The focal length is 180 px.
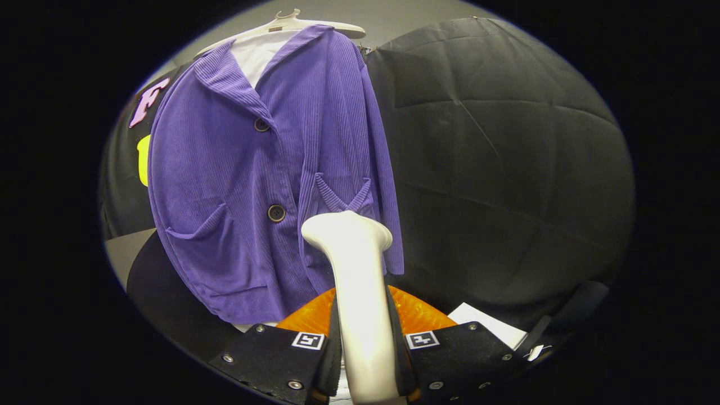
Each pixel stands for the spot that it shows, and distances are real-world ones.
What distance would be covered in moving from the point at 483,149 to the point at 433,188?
242 mm

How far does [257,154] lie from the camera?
0.564ft

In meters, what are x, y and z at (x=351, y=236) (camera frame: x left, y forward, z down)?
(0.011, 0.150, 0.025)

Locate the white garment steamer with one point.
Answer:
(357, 281)

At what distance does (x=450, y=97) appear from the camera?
0.451 m

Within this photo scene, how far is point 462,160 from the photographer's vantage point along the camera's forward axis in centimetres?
49.7

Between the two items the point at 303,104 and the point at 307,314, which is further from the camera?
the point at 303,104

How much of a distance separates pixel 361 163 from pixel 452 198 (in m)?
0.439

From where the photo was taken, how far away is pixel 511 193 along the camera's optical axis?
386 millimetres

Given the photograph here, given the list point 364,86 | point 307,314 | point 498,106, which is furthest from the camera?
point 498,106

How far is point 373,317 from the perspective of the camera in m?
0.095

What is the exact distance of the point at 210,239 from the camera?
6.68 inches

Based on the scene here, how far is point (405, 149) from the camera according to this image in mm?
696

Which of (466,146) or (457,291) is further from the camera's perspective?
(457,291)

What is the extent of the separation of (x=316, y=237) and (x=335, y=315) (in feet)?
0.269

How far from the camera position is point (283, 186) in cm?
19.1

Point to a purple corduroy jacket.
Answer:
(264,180)

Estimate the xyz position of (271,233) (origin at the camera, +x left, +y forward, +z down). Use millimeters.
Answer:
(108, 195, 31)

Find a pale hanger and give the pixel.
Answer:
[292,25]

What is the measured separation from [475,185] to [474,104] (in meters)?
0.295
